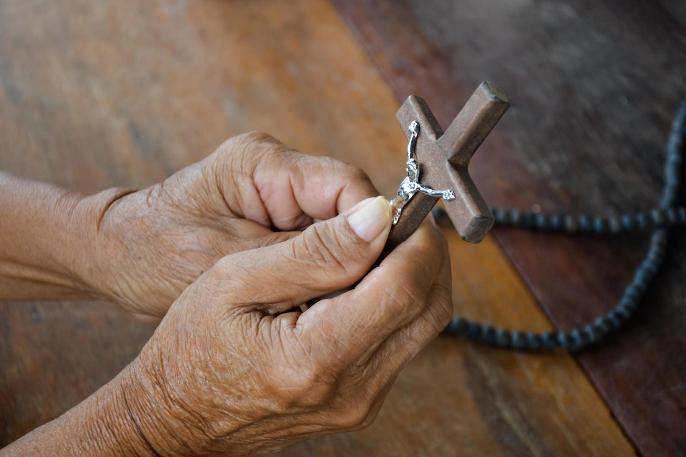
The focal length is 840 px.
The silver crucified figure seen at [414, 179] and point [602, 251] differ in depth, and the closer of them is the silver crucified figure seen at [414, 179].
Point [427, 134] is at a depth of 29 centimetres.
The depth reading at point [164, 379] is 30 centimetres.
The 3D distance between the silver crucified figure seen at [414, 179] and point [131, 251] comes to 12 centimetres.
